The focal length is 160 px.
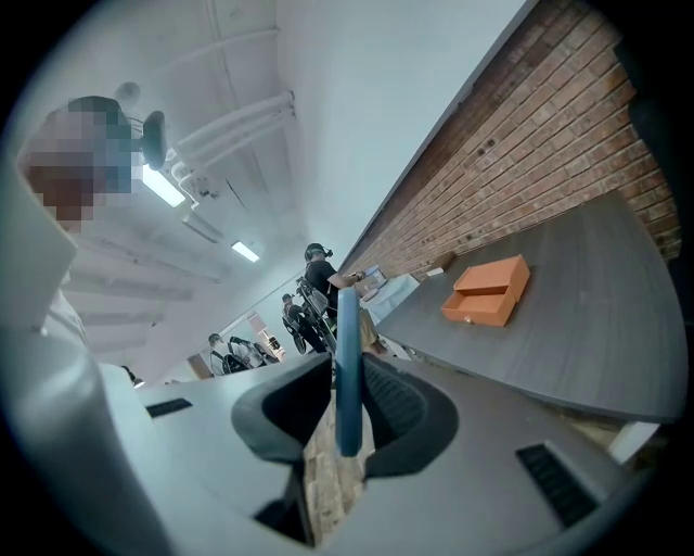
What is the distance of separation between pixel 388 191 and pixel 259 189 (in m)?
2.191

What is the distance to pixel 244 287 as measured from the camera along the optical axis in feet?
13.584

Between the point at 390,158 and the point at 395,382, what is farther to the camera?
the point at 390,158

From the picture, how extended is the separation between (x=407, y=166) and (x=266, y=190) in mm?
2388

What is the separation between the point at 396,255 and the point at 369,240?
453 millimetres

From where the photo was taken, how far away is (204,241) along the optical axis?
2.550 m

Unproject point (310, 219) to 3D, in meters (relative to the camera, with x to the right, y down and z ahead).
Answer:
(-0.712, -1.076, 3.088)

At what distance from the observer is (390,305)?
1597 mm

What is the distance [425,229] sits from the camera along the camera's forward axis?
1.173 meters

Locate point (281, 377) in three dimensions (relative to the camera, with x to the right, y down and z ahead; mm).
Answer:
(-33, 52, 71)

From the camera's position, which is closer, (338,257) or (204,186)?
(204,186)

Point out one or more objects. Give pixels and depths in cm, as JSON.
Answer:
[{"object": "orange box", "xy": [488, 291], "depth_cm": 43.9}]

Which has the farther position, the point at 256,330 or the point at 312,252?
the point at 256,330

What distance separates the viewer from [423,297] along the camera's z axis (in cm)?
89.3

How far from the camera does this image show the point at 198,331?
3.666 metres

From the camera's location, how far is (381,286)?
6.825 ft

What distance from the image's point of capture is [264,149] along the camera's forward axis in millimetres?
1654

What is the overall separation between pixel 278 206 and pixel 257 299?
2641 mm
